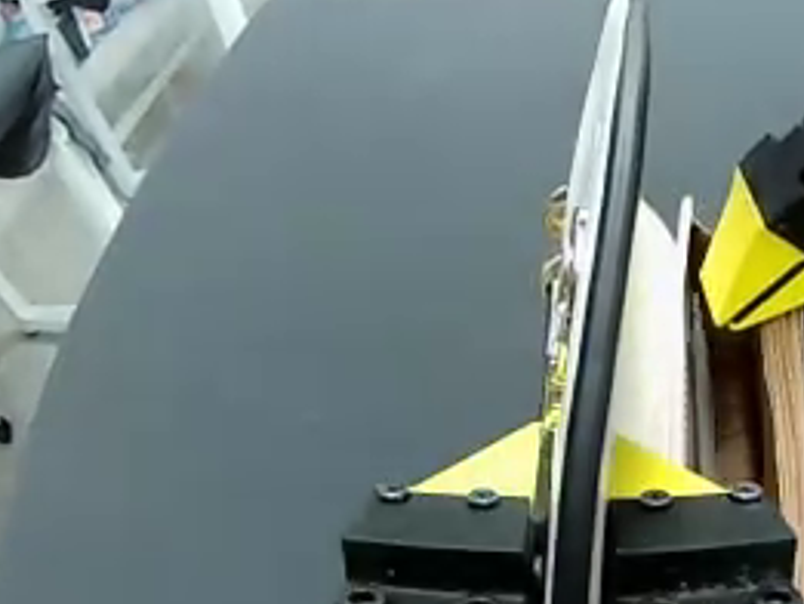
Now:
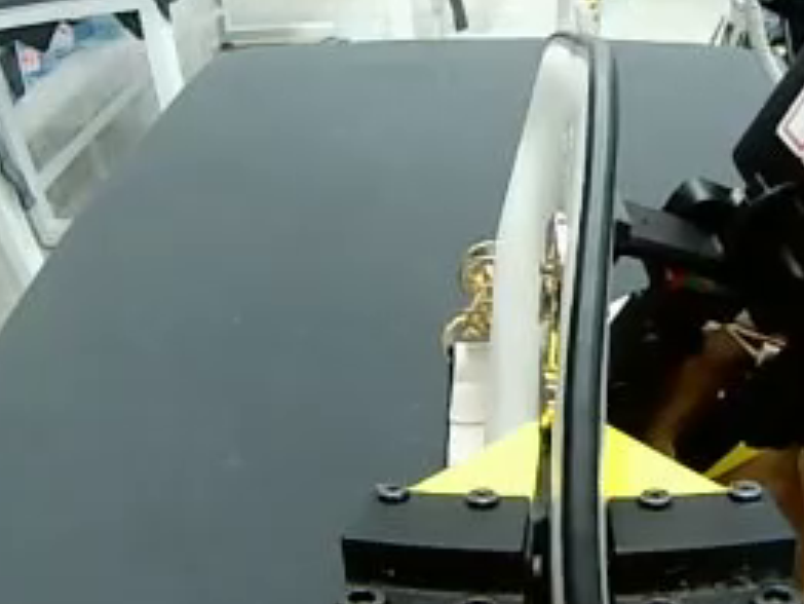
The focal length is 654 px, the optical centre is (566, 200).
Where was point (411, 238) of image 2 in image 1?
[483, 171]
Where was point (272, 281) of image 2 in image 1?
[345, 229]
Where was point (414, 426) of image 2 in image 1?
[494, 371]
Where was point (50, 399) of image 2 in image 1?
[133, 373]
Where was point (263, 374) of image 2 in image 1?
[341, 327]
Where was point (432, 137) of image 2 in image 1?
[499, 59]
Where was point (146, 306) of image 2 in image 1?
[220, 267]
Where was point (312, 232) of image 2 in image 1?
[382, 173]
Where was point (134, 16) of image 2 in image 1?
out of view
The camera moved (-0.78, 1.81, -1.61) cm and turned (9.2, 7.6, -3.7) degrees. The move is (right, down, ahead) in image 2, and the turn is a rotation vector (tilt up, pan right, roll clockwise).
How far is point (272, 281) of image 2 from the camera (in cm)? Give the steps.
Match in image 1: (345, 229)
Lens distortion: too large to triangulate
Depth by eye ≈ 40.7 cm
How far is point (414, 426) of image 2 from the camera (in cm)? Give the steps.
Match in image 1: (494, 371)
Lens distortion: too large to triangulate
Depth by eye ≈ 32.4 cm
